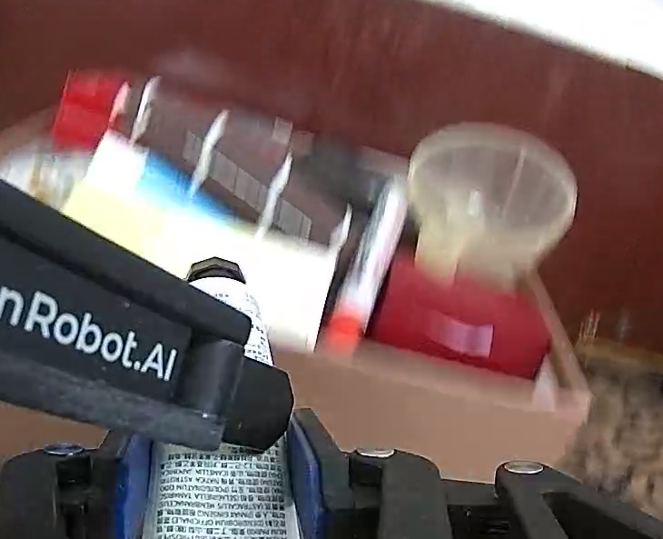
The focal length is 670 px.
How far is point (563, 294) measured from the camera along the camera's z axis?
540mm

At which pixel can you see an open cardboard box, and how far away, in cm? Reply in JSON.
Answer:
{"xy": [476, 397], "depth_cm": 25.0}

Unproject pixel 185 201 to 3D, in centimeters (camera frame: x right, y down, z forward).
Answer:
(-7.0, -3.3, 32.2)

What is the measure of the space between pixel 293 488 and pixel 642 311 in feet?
1.697

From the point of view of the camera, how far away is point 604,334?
550mm

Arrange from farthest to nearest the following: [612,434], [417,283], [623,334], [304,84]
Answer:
[623,334]
[304,84]
[612,434]
[417,283]

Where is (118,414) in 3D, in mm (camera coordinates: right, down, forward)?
(-22, 15, 68)

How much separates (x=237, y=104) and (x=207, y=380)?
445mm

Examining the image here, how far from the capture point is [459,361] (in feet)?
1.010

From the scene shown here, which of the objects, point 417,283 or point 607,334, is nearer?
point 417,283

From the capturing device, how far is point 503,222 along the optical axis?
0.392m

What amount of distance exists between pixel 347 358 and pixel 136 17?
1.164 ft

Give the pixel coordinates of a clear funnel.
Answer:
(493, 197)

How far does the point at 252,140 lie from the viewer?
0.336 m

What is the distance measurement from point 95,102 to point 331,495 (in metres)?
0.342

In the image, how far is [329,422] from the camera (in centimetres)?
25.8

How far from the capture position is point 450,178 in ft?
1.256

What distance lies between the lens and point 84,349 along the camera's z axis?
0.063 metres

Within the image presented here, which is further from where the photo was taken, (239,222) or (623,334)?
(623,334)
